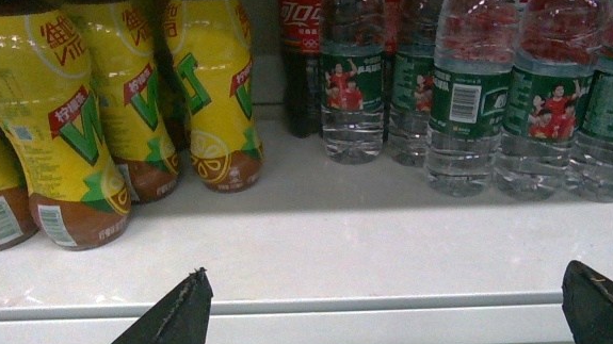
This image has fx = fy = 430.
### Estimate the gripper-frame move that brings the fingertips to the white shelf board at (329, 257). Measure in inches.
0.7 inches left; 5.2 inches down; 7.0 inches forward

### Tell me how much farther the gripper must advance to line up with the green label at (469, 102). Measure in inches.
About 10.1 inches

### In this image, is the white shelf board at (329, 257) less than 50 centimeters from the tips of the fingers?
Yes

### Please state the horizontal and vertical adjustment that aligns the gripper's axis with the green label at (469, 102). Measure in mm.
93 millimeters right; 40 millimeters down

